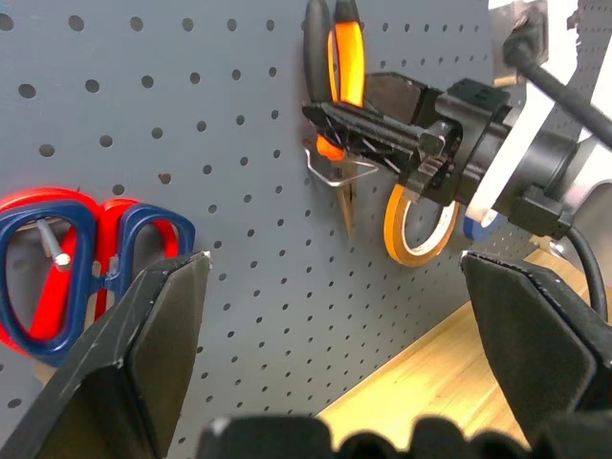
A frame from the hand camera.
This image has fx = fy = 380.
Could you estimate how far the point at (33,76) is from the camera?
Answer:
153 millimetres
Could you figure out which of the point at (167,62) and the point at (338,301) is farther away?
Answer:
the point at (338,301)
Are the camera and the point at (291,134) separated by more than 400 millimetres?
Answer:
no
